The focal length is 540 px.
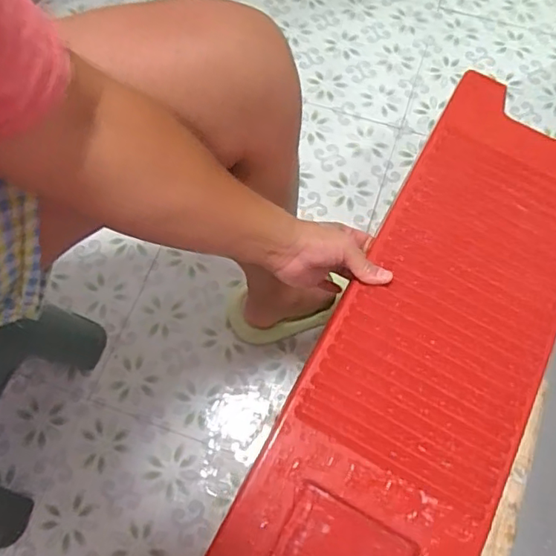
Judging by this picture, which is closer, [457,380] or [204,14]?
[204,14]

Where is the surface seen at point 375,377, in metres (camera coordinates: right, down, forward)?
(0.088, 0.090, 0.490)

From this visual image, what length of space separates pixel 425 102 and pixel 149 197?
73.5 centimetres

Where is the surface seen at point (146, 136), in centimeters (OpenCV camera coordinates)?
(-8.6, -9.3, 35.8)

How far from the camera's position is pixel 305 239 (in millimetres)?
496

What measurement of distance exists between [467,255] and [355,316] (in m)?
0.133

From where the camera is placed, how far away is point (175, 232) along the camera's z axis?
41.8cm

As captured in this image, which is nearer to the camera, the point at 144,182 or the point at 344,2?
the point at 144,182

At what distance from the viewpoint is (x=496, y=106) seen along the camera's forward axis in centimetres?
63.2

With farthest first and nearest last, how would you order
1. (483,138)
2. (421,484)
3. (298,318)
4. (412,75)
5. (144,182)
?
(412,75), (298,318), (483,138), (421,484), (144,182)

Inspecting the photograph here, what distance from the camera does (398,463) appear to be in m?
0.464

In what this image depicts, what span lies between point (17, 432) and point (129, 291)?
0.253 metres

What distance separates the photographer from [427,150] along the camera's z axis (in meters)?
0.608

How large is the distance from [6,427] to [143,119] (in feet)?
1.960

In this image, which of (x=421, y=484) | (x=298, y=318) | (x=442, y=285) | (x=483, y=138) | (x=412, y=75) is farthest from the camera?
(x=412, y=75)

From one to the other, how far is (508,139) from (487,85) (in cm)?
9.0

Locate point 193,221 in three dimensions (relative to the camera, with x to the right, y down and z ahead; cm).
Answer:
(-6.4, -4.3, 41.6)

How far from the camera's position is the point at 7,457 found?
75.4cm

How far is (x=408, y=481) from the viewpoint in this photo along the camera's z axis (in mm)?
460

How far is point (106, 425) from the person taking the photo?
77.0 centimetres

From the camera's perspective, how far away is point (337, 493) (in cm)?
46.0

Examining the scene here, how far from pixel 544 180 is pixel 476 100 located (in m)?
0.127

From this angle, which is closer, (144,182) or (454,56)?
(144,182)
